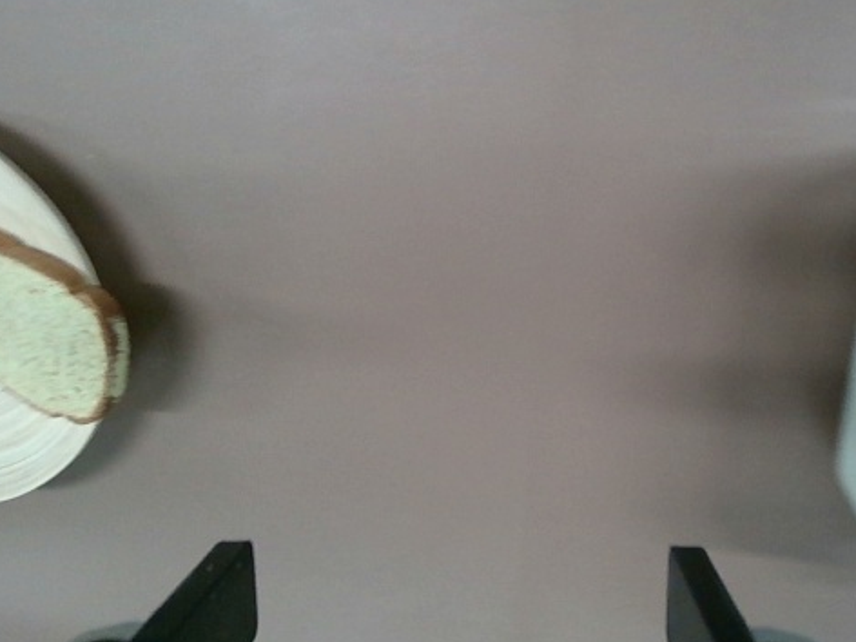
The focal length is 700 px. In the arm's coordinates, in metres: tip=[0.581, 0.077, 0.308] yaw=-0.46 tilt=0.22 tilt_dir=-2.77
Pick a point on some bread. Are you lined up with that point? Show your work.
Bread: at (40, 330)
Spot straight below the gripper: (562, 267)
Error right in the picture: about -0.342 m
Error up in the picture: about -0.035 m
Picture right, in the arm's axes = (cos(yaw), sin(yaw)) = (cos(-0.46), sin(-0.46)) = (0.896, -0.444)
Picture up, in the arm's axes = (-sin(yaw), cos(yaw)) = (0.444, 0.896)
Move = error right * picture right + error up * picture up = -0.342 * (0.896, -0.444) + (-0.035) * (0.444, 0.896) = (-0.322, 0.120) m
Target = tip + move = (0.581, 0.077) + (-0.322, 0.120) = (0.259, 0.197) m
Length of the move = sqrt((-0.322)^2 + 0.120^2) = 0.344 m
Lined up (within 0.02 m)? 0.344 >= 0.02, so no
